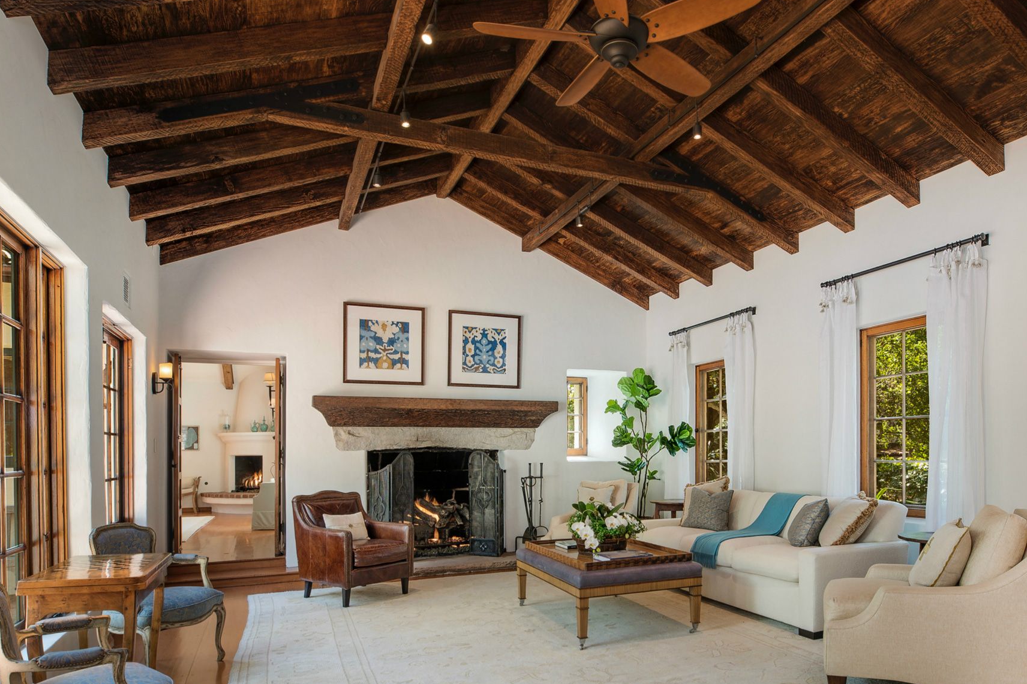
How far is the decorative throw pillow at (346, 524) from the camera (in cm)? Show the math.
Opposite edges: (325, 527), (366, 527)
Real size ≈ 35.2 cm
Size in pixels = 366 − 325 = 41 px
Focal length ≈ 690 px
Distance = focal length × real size ÷ size in pixels = 690 × 35.2 ÷ 41 = 592.4 cm
